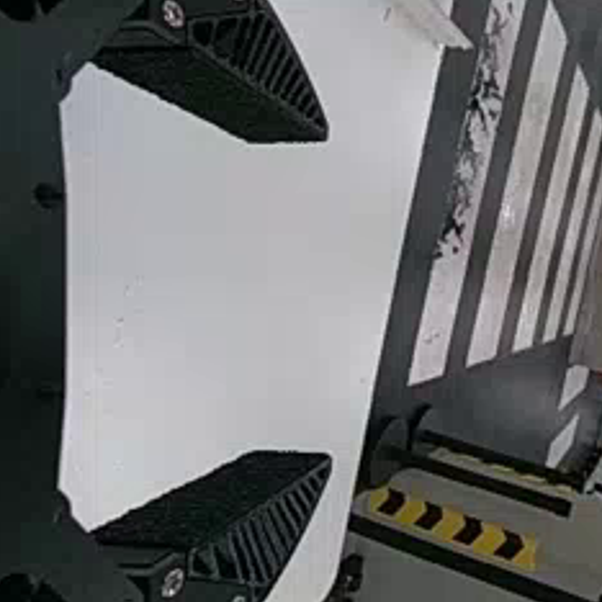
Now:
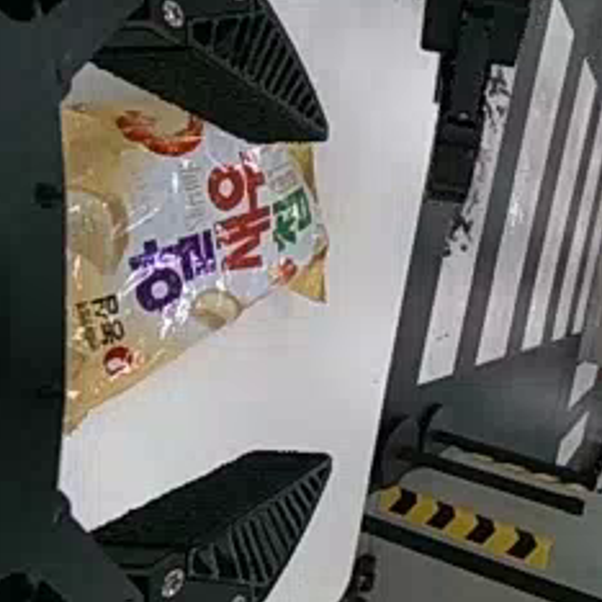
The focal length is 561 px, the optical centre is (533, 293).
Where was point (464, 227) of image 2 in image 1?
[455, 230]
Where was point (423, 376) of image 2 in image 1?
[413, 377]
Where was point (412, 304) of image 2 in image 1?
[403, 306]
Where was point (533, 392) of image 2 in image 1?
[524, 393]
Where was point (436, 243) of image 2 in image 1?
[426, 245]
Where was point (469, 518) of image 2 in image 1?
[457, 519]
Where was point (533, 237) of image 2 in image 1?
[525, 241]
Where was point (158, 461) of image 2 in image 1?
[151, 460]
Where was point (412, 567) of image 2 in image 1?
[401, 567]
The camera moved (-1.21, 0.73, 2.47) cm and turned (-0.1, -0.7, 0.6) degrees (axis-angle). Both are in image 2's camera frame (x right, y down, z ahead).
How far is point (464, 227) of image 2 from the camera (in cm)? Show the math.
Same point in image 1: (455, 230)
Lens distortion: small
Corrected for the turn = (455, 230) rotated by (0.1, 0.7, -0.6) degrees = (461, 230)
Parallax in x = 461 - 464 = -3 px, too small to triangulate
Depth by eye ≈ 276.2 cm
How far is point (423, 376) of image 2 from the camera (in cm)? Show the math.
Same point in image 1: (413, 377)
Lens distortion: small
Corrected for the turn = (413, 377) rotated by (0.1, 0.7, -0.6) degrees = (421, 377)
Parallax in x = 421 - 423 = -2 px, too small to triangulate
Depth by eye ≈ 268.5 cm
